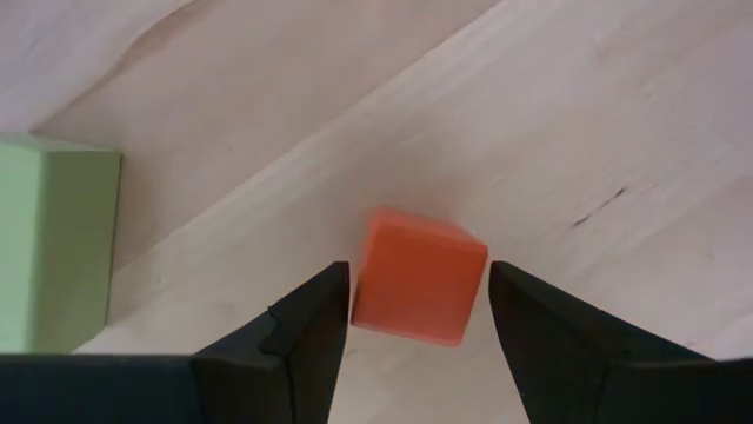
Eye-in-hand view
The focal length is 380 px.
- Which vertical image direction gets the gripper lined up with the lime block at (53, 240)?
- up
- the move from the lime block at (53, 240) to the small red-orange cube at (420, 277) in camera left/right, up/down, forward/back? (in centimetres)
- 9.7 cm to the right, then 1.1 cm down, then 0.7 cm forward
